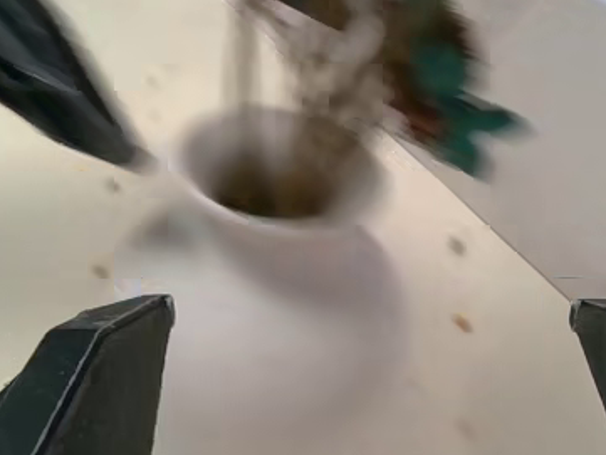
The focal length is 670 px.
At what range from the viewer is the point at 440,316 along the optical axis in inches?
12.49

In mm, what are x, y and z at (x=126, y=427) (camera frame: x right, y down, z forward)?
(-22, 25, 81)

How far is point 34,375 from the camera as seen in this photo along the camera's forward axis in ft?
0.226

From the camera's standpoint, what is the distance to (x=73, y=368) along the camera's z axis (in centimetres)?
7.0

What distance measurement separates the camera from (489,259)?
14.61 inches

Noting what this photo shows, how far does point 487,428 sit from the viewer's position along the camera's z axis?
0.276 meters

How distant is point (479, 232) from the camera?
1.277ft

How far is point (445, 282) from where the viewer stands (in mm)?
342

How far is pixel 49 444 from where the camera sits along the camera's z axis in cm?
6.1

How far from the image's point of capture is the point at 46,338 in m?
0.076

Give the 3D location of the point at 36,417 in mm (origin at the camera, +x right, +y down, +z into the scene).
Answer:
(-26, 18, 63)
